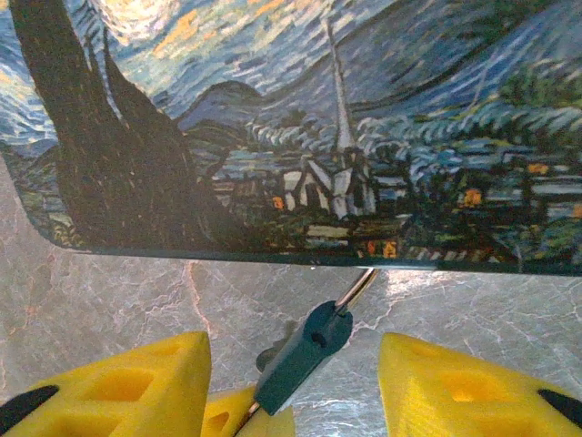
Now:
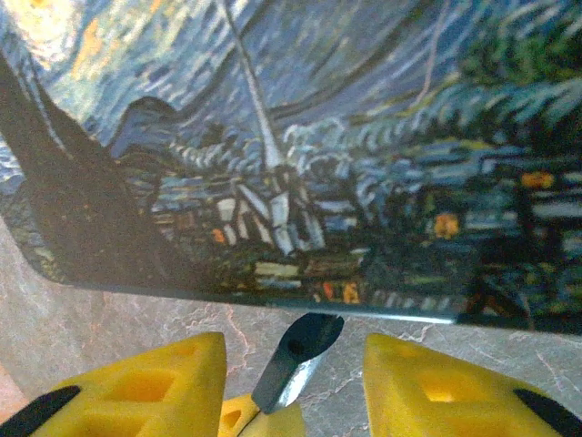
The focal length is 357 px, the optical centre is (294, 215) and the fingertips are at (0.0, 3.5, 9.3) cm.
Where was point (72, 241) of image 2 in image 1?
[103, 206]
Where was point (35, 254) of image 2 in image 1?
[48, 220]
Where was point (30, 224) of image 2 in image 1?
[50, 188]
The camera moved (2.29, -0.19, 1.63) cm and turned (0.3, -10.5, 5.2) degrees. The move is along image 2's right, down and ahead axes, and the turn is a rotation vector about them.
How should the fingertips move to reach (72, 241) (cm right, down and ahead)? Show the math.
Match in image 1: (103, 206)
Lens distortion: small
Corrected for the turn = (103, 206) rotated by (-0.3, 10.5, -5.2) degrees = (180, 222)
Shift in x = 180 - 72 = 108 px
Pixels from centre = 180 - 294 = -114 px
Depth = (focal length × move right - pixels from centre × move ahead) / shift = (357 × 2.29 - (-114) × 1.63) / 108 = (817.53 - (-185.82)) / 108 = 1003.35 / 108 = 9.3 cm
Right of the camera = (x - centre x) × depth / focal length = (72 - 294) × 9.3 / 357 = -5.8 cm
Down from the camera = (y - centre y) × depth / focal length = (241 - 215) × 9.3 / 357 = 0.7 cm
From the fingertips = (right, down, depth) - fingertips = (-5.8, 0.7, 9.3) - (0.0, 3.5, 9.3) = (-5.8, -2.8, 0.0) cm
Would closing now pinch that exact spot? no
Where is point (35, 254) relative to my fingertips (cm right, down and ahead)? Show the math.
Match in image 1: (48, 220)
Lens distortion: small
Corrected for the turn = (48, 220) rotated by (-0.3, 10.5, -5.2) degrees = (136, 239)
Shift in x = 136 - 35 = 101 px
Pixels from centre = 136 - 294 = -158 px
Depth = (focal length × move right - pixels from centre × move ahead) / shift = (357 × 2.29 - (-158) × 1.63) / 101 = (817.53 - (-257.54)) / 101 = 1075.07 / 101 = 10.6 cm
Right of the camera = (x - centre x) × depth / focal length = (35 - 294) × 10.6 / 357 = -7.7 cm
Down from the camera = (y - centre y) × depth / focal length = (254 - 215) × 10.6 / 357 = 1.2 cm
From the fingertips = (right, down, depth) - fingertips = (-7.7, 1.2, 10.6) - (0.0, 3.5, 9.3) = (-7.7, -2.3, 1.3) cm
Would closing now pinch that exact spot? no
